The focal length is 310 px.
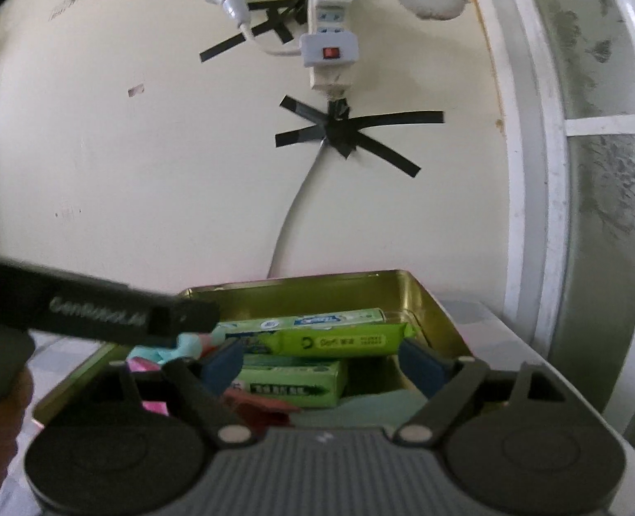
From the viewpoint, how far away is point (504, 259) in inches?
16.82

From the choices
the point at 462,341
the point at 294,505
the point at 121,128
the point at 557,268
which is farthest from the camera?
the point at 121,128

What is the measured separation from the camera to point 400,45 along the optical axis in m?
0.357

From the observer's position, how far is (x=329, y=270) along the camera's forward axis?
0.441 meters

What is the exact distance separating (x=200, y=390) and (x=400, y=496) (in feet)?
0.186

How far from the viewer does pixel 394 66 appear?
367 mm

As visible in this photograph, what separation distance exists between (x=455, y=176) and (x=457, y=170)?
0.010m

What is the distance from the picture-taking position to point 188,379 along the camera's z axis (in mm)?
78

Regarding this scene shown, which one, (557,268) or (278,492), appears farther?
(557,268)

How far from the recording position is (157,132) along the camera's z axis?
1.307 ft

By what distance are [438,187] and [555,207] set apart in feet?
0.599

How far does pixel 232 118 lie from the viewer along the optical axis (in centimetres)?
39.3

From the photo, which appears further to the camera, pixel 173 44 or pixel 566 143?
pixel 173 44

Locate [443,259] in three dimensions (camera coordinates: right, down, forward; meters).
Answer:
(0.188, 0.001, 0.432)

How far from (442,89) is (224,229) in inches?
15.01

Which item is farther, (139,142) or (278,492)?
(139,142)

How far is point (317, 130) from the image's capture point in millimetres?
391

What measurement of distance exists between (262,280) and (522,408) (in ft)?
1.229

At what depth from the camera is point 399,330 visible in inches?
9.34

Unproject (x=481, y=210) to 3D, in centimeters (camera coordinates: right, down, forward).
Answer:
(24.6, -7.4, 41.2)

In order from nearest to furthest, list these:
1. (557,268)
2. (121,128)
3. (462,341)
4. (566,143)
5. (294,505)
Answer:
1. (294,505)
2. (462,341)
3. (566,143)
4. (557,268)
5. (121,128)

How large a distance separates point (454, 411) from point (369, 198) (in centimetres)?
37.6

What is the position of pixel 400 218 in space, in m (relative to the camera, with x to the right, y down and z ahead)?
(0.117, -0.056, 0.420)
